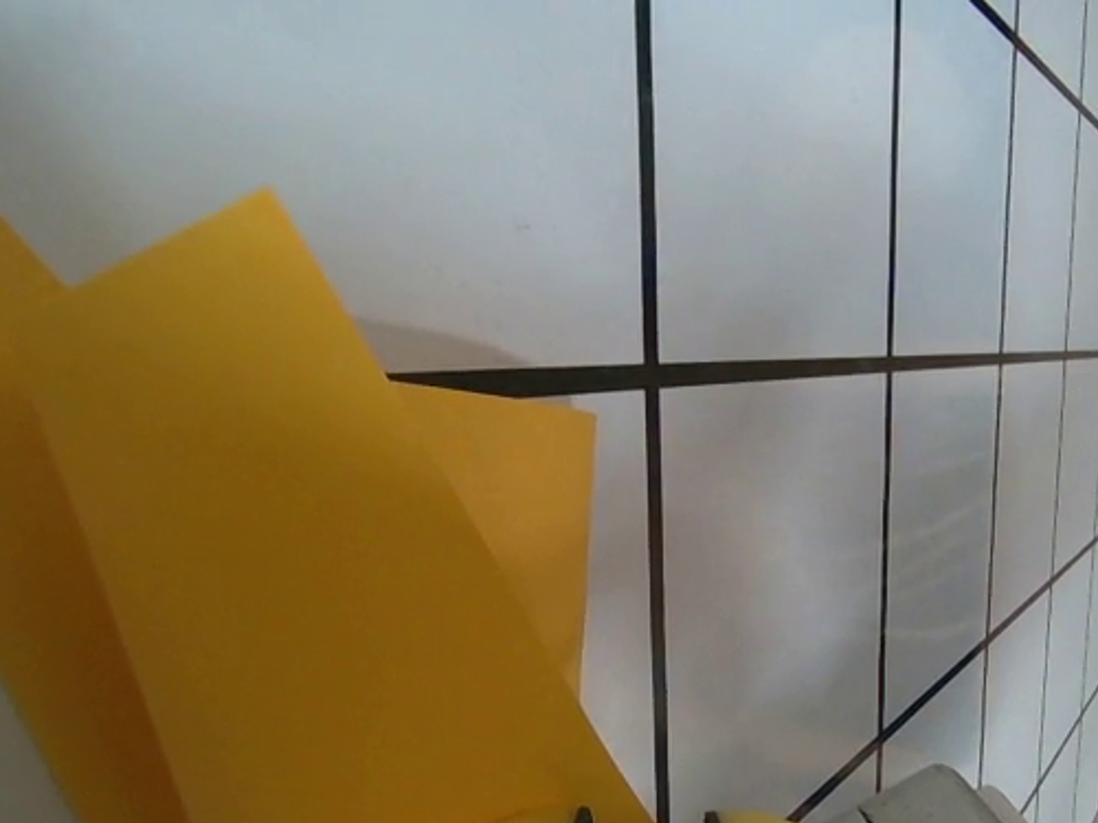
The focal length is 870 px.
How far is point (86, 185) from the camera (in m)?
0.073
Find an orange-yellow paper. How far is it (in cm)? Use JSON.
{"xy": [361, 703], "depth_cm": 8.3}
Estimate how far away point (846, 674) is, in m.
0.213
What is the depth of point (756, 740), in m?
0.178
